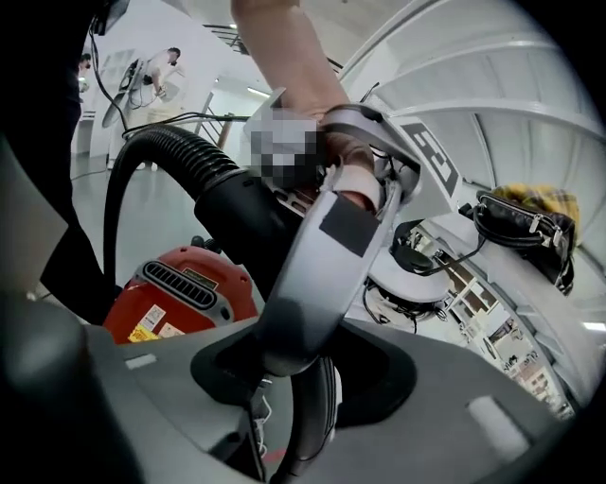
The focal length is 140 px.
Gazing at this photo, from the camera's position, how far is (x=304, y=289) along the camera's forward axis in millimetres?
63

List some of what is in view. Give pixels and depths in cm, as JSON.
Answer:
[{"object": "grey bent handle tube", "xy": [334, 251], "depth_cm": 6.4}]

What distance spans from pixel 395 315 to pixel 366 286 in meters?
0.145

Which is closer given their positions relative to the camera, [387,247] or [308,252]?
[308,252]

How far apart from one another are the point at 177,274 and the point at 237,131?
412.1cm

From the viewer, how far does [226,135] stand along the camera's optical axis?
269.0 cm

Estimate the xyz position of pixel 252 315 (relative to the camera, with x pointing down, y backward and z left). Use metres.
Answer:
(0.107, -0.200, 0.078)

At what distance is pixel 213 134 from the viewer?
2510mm

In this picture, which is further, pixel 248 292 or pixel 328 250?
pixel 248 292

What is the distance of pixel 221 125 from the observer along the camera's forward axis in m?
2.435

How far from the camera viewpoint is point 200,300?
0.456 feet

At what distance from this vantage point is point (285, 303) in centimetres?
6.4

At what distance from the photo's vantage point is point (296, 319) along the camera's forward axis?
0.064 m

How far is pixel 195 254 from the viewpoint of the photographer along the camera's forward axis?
213mm

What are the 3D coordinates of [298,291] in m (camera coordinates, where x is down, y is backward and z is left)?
(0.021, -0.063, 0.002)

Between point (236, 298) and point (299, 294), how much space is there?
175mm

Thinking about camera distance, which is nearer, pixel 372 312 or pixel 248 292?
pixel 248 292

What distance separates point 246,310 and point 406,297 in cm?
43.5
